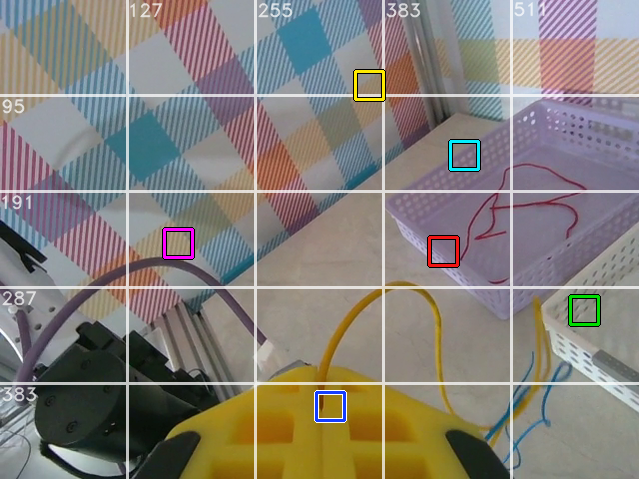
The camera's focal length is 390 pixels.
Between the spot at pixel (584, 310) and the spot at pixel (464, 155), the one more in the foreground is the spot at pixel (584, 310).
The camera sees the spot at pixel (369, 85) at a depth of 830 millimeters.
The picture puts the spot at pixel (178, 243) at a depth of 759 millimeters.
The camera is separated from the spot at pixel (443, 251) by 512 millimeters.
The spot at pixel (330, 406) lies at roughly 71 millimeters from the camera.
